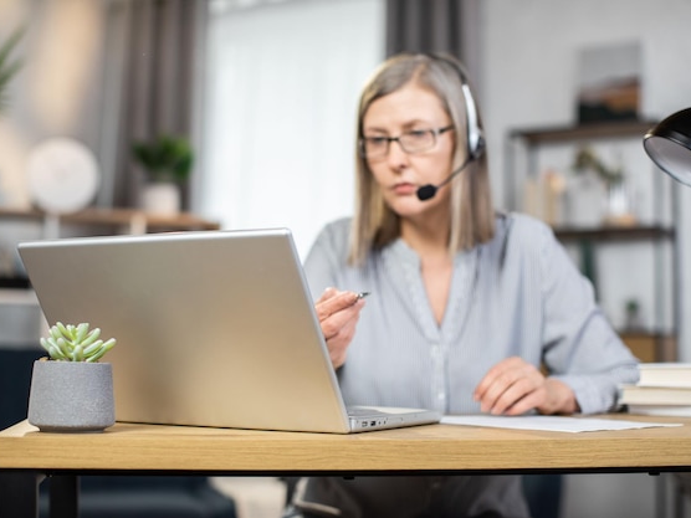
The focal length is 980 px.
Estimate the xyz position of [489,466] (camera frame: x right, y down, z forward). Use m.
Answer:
(0.14, 0.20, 0.93)

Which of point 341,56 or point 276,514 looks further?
point 341,56

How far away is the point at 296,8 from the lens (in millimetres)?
4919

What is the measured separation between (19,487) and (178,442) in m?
0.15

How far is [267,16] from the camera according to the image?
4995mm

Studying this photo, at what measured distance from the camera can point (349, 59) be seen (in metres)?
4.79

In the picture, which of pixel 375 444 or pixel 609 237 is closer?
pixel 375 444

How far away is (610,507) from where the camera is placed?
4.17 meters

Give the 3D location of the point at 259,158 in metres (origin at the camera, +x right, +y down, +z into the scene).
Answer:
(-0.43, -0.51, 4.94)

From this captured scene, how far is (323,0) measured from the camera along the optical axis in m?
4.86

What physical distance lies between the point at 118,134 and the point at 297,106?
1.01m

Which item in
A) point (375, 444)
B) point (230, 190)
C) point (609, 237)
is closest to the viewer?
point (375, 444)

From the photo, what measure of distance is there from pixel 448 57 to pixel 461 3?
2930 mm

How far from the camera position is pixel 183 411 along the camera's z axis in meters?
1.05

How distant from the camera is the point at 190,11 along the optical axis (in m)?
5.04

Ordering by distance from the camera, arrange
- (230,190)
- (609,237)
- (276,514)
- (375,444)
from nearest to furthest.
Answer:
(375,444) < (276,514) < (609,237) < (230,190)

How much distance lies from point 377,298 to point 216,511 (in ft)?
4.89

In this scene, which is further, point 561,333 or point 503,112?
point 503,112

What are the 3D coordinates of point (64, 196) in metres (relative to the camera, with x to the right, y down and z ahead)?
(-1.26, -0.28, 4.38)

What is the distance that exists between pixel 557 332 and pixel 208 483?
185cm

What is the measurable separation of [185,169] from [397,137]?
319cm

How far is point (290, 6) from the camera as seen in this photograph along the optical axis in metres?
4.93

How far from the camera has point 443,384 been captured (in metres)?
1.56
